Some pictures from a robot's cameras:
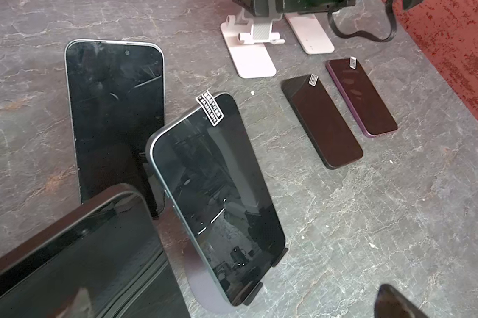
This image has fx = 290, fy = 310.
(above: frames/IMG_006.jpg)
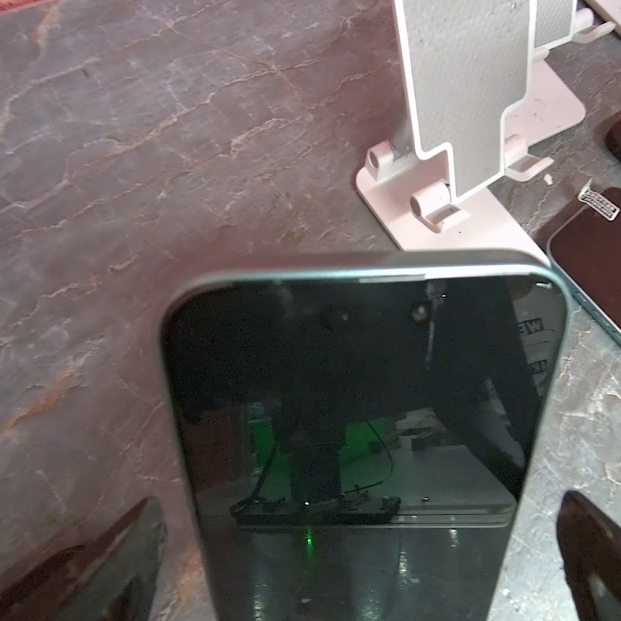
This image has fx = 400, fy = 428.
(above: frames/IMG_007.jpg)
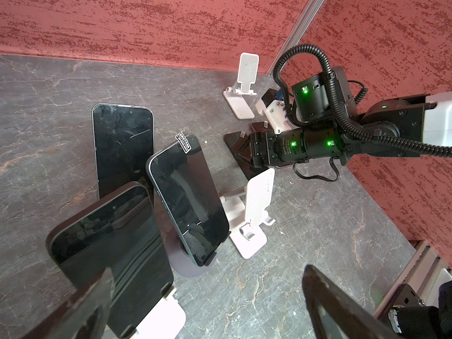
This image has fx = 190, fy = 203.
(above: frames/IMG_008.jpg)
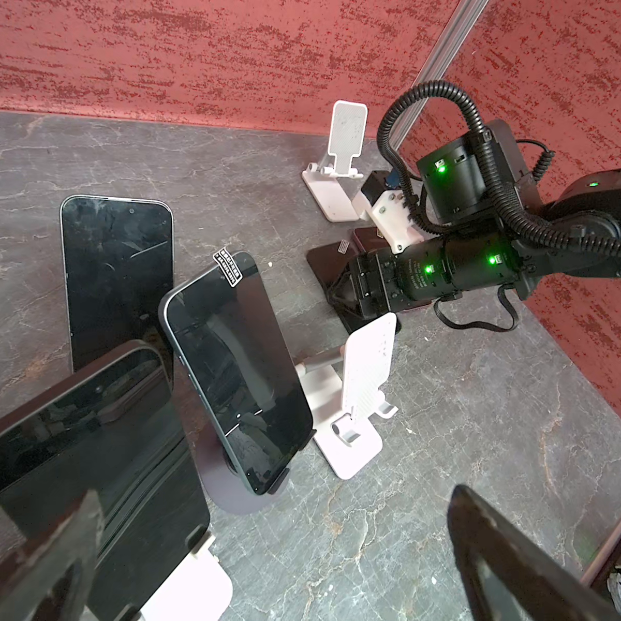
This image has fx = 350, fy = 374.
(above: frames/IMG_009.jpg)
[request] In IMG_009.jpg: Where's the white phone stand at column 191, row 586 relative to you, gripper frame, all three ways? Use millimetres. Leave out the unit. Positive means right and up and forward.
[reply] [-58, -189, 79]
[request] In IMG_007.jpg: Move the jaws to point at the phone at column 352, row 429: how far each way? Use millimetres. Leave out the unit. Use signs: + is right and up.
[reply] [-1, 33]
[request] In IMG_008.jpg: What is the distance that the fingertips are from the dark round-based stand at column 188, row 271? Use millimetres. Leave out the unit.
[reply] 222
